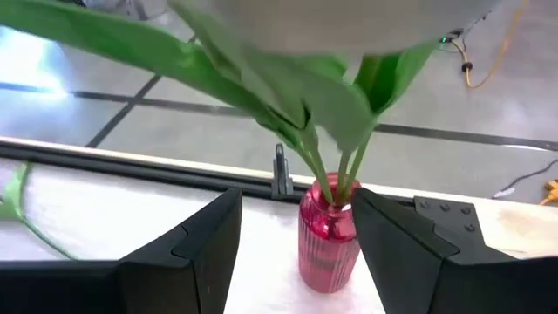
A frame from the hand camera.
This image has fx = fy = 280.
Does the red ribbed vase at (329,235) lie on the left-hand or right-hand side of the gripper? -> right
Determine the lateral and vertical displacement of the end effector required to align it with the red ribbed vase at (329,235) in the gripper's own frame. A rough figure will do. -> The gripper should go 0.02 meters to the right and 0.06 meters down.
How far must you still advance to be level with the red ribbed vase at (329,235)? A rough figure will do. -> About 0.06 meters along the axis.
